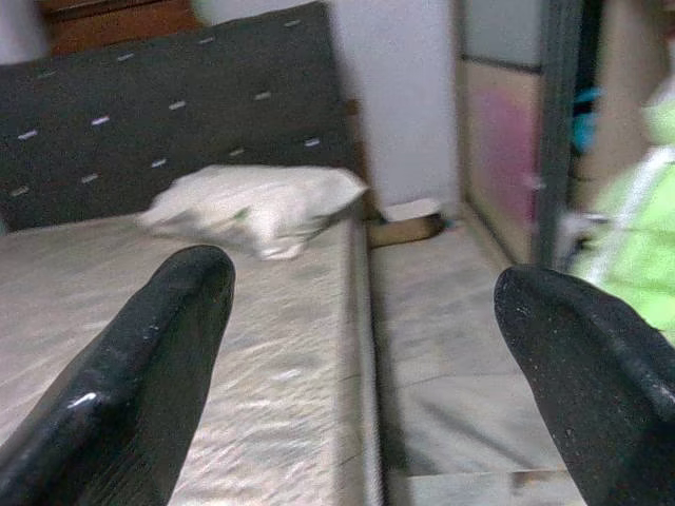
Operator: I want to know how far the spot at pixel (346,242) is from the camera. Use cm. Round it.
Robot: roughly 105 centimetres
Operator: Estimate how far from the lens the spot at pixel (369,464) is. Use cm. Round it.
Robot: roughly 62 centimetres
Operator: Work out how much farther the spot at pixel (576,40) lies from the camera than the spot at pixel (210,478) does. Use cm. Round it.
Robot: roughly 37 centimetres
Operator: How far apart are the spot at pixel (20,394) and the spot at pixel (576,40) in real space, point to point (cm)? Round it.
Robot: roughly 126 centimetres
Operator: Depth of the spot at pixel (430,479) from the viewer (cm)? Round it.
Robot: roughly 86 centimetres
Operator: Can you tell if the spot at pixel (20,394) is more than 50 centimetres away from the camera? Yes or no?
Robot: yes
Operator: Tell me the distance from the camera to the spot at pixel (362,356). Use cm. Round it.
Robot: roughly 79 centimetres
